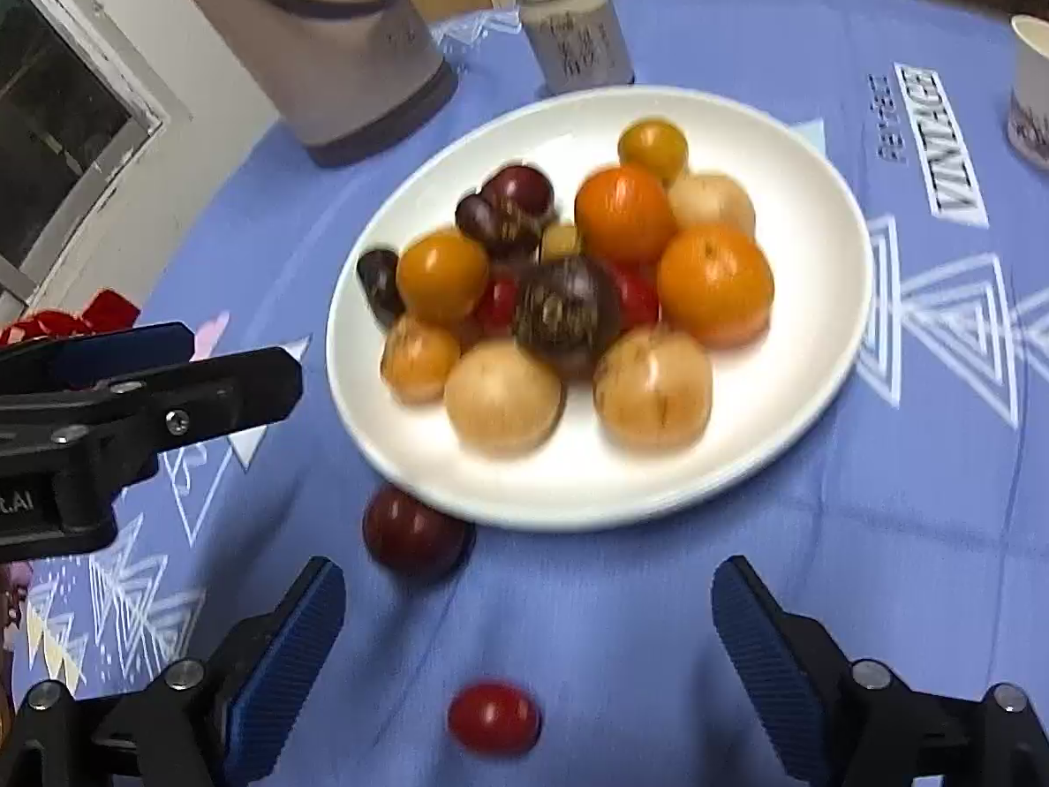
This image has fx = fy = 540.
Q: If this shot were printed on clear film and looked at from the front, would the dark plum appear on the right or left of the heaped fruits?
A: left
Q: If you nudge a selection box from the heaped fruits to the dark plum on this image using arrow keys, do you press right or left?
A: left
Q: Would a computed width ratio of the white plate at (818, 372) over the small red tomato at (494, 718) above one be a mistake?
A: no
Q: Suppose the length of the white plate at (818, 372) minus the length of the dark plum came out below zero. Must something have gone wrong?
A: yes
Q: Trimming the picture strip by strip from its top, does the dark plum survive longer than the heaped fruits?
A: yes
